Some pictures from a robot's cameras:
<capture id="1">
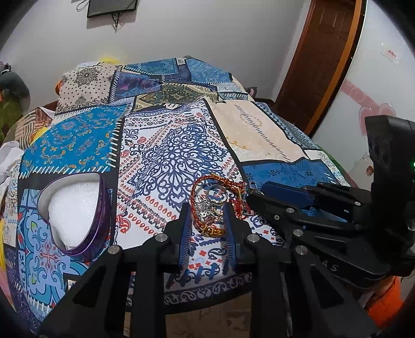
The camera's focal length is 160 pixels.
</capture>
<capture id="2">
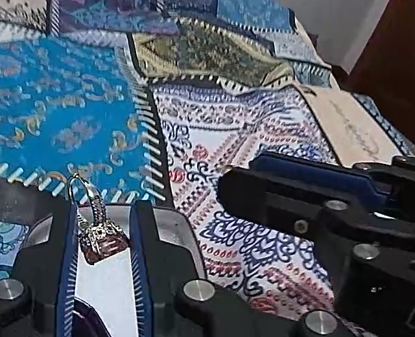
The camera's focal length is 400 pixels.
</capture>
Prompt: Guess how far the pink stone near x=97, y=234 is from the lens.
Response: 12.5cm

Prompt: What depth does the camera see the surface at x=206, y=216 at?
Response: 28.7cm

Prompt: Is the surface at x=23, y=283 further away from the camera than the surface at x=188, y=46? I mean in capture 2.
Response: no

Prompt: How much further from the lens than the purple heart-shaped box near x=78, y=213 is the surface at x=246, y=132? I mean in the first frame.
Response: 15.2cm

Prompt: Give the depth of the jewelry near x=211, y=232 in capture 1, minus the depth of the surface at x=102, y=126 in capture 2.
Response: -17.6cm

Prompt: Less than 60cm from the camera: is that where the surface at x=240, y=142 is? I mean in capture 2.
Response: yes

